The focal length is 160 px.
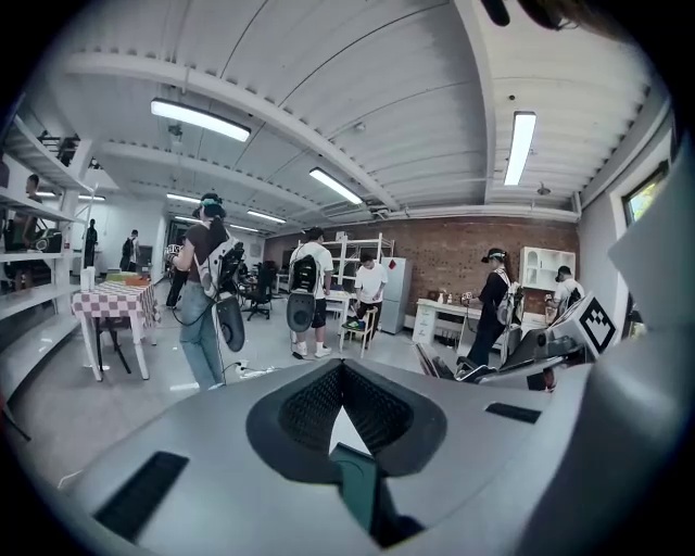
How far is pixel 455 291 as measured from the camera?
9.185ft

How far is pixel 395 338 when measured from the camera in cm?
281.7

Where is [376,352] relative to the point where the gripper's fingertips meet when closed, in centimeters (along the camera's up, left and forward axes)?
(-101.5, -46.5, 209.7)

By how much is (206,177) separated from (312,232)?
9.991 feet

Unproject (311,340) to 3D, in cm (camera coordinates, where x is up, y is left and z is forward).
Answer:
(-94.2, 48.4, 235.7)

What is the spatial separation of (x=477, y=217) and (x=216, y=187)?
5.717 meters

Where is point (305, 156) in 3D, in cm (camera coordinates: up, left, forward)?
(191.0, 59.0, 220.2)

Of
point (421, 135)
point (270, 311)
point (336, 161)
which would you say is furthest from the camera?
point (270, 311)

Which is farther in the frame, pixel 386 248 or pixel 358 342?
pixel 386 248

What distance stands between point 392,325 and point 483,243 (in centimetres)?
233.3

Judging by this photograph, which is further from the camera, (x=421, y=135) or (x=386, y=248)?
(x=386, y=248)

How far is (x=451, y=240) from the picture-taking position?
2.866 m

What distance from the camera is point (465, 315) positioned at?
2.290 metres

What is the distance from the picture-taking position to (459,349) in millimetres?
2271

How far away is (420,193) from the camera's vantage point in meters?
2.900

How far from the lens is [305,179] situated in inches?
114.53

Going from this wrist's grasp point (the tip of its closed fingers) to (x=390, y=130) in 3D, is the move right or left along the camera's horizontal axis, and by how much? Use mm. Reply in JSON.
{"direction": "right", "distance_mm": 553}

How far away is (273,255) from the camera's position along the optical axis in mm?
5202

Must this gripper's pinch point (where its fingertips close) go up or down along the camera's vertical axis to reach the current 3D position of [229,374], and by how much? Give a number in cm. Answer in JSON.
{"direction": "down", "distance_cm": 86.6}

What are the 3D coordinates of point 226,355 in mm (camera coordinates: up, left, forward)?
(-882, 1324, 1527)

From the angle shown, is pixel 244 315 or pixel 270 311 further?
pixel 270 311

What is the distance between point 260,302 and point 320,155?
8.921 feet

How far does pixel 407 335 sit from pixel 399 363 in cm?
122.5

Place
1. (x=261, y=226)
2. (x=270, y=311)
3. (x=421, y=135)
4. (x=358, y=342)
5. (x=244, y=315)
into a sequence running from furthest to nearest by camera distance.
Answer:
(x=261, y=226)
(x=270, y=311)
(x=244, y=315)
(x=358, y=342)
(x=421, y=135)

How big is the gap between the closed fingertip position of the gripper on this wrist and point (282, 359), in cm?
197.1

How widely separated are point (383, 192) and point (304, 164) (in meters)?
1.588

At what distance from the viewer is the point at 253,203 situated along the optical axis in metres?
4.156
